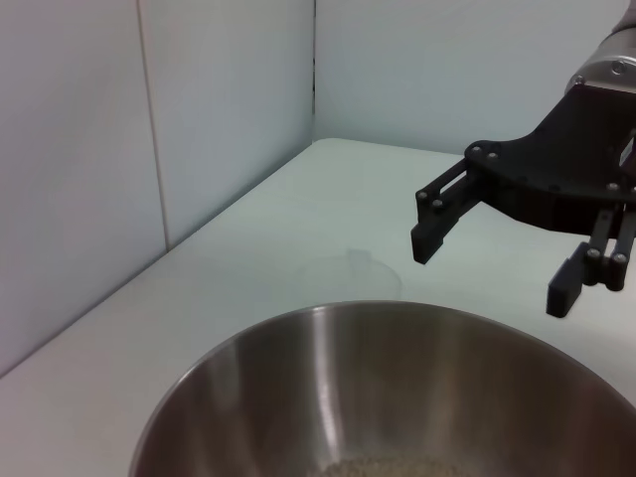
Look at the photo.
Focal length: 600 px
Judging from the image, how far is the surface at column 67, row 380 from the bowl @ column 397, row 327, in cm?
23.5cm

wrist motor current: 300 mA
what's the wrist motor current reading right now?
the wrist motor current is 300 mA.

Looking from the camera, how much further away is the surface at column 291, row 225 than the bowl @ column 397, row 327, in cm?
27.7cm

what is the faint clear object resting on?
the white surface

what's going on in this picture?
a black robot gripper hangs open over a white surface, with a shiny metal bowl or pot in front and a faint clear object behind it, all by pale walls.

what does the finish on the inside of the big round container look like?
it's smooth, shiny metal with soft vertical streaks of reflected light.

